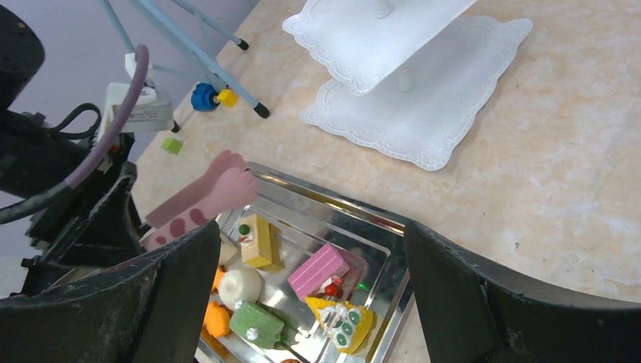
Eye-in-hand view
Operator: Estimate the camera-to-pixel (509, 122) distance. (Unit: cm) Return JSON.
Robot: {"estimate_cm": 38.7}
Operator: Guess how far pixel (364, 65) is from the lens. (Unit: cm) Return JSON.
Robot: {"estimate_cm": 34.4}
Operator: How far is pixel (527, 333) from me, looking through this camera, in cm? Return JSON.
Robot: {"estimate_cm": 6.3}
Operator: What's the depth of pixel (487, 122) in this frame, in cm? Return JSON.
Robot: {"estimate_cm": 39.9}
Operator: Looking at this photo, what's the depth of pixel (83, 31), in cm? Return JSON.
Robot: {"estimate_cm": 63.0}
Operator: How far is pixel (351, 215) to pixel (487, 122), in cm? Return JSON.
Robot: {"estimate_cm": 20.3}
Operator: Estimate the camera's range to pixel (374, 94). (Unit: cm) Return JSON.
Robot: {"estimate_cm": 49.1}
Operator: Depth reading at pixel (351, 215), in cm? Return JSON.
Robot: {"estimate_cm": 42.0}
